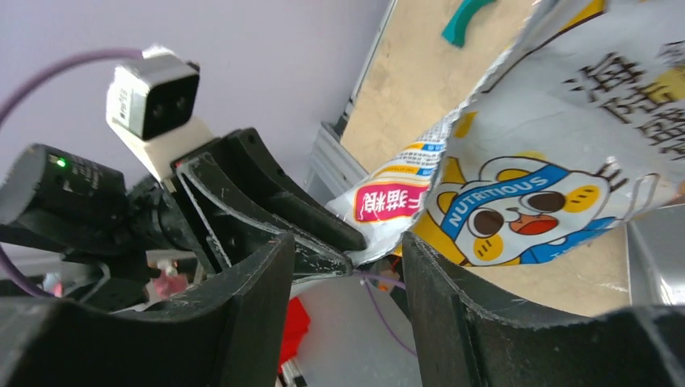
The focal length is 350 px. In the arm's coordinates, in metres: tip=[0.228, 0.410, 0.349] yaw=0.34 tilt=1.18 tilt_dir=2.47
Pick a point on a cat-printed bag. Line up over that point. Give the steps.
Cat-printed bag: at (557, 147)
Where the gripper would land: (532, 247)
Gap right in the image: about 0.044 m
Gap up in the image: about 0.058 m
Image right, in the arm's axes = (cos(yaw), sin(yaw)) = (cos(0.34), sin(0.34)) = (0.943, 0.333)
Image up, in the arm's axes = (-sin(yaw), cos(yaw)) = (-0.333, 0.943)
Move = gap right * image right + gap up * image up = 0.044 * (0.943, 0.333) + 0.058 * (-0.333, 0.943) = (0.022, 0.069) m
New position = tip + move = (0.228, 0.410) + (0.022, 0.069) = (0.250, 0.479) m
Distance to move = sqrt(0.022^2 + 0.069^2) = 0.072 m
Lined up already (within 0.02 m)? 0.072 >= 0.02, so no
